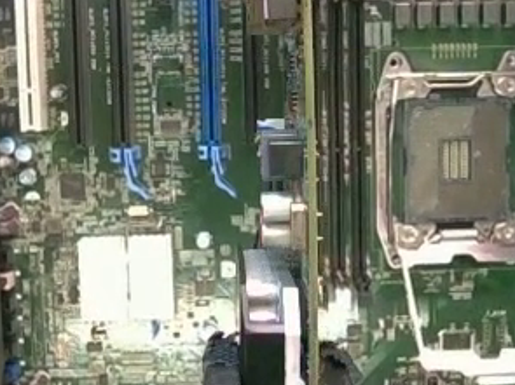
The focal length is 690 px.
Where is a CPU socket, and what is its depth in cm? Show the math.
Location: (454, 129)
Edge pixels: (452, 72), (457, 256)
Span in pixels = √((457 - 452)² + (256 - 72)²) = 184 px
Real span ≈ 8.7 cm
Distance from the camera = focal length × real span / span in pixels = 690 × 8.7 / 184 = 32.6 cm
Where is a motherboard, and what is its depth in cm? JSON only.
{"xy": [470, 40], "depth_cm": 32.4}
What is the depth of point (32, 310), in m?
0.331
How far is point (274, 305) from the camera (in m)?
0.139
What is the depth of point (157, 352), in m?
0.333
